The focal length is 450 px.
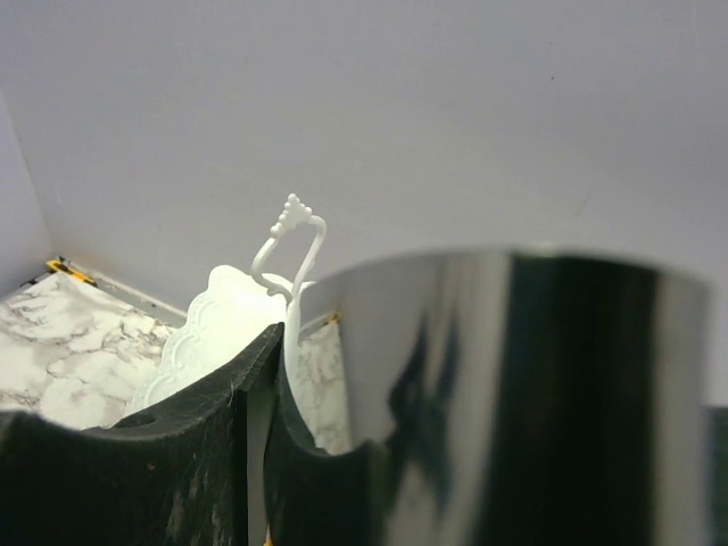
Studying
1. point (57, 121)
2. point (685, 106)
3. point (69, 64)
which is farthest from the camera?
point (57, 121)

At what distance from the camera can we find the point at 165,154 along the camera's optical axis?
1.616 ft

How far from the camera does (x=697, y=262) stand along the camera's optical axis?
0.340 meters

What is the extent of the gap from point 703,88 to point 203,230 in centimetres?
48.9

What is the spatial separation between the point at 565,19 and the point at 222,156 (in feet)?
1.094

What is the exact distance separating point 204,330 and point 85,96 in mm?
383

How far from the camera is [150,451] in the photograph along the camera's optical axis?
0.188ft

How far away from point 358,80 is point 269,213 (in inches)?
6.98

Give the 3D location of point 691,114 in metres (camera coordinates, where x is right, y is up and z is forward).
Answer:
(0.217, 0.109, 0.296)

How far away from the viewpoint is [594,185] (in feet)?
1.120

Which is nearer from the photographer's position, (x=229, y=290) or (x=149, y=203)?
(x=229, y=290)

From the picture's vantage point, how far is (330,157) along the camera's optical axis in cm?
41.5

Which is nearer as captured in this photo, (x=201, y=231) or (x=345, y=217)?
(x=345, y=217)

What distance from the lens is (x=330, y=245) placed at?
0.470 metres

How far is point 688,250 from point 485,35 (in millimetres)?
224

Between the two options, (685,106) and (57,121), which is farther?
(57,121)

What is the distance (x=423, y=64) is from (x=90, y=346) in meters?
0.511

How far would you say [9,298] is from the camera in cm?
61.9

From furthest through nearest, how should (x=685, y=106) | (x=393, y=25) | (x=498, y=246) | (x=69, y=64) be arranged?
(x=69, y=64)
(x=498, y=246)
(x=393, y=25)
(x=685, y=106)

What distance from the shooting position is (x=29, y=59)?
49.5cm

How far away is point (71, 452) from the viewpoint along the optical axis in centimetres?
4.4

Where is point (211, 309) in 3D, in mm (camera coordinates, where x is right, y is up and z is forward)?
(-101, -22, 287)

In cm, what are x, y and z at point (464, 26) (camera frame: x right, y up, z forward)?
(7.0, 18.0, 31.9)
